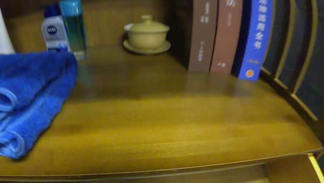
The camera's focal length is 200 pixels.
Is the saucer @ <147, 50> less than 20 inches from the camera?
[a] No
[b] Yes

b

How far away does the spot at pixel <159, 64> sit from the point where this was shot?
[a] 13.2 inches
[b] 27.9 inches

a

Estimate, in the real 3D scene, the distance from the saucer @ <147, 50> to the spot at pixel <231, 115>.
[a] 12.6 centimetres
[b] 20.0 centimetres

b

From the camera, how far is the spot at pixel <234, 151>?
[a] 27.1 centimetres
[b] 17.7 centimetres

b

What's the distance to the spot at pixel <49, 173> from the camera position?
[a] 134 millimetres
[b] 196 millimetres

a

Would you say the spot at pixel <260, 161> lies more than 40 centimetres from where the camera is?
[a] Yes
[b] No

b

